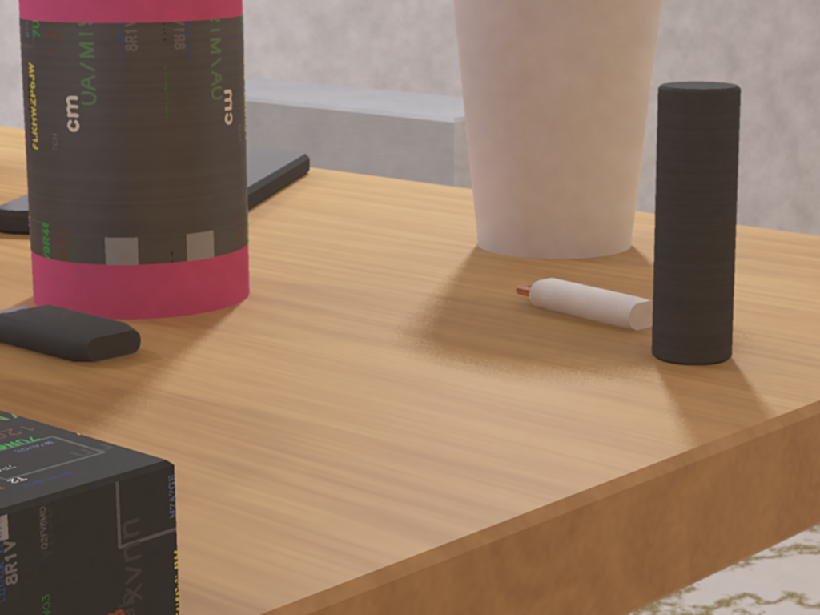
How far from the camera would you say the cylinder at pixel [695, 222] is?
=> Roughly 0.445 m
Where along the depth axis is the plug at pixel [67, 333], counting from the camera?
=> Roughly 0.458 m
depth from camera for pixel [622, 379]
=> Roughly 0.440 m
